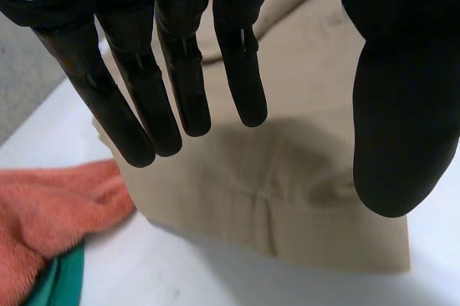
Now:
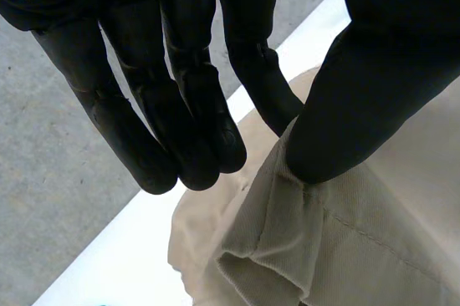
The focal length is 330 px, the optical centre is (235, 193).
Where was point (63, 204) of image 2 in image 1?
out of view
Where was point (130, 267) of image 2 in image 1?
[65, 135]
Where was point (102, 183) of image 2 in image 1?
[29, 55]
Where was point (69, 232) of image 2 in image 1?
out of view
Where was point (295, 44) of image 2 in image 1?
out of view
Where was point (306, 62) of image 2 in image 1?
out of view
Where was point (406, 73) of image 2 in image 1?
on the gripper
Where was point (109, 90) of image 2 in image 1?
on the gripper
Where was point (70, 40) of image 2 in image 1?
on the gripper
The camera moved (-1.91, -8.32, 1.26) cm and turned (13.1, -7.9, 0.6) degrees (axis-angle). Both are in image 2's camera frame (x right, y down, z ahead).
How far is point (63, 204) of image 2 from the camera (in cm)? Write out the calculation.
In image 1: out of view, so can't triangulate
Estimated depth ≈ 64.6 cm
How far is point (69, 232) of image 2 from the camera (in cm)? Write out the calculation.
In image 1: out of view, so can't triangulate
Estimated depth ≈ 66.4 cm
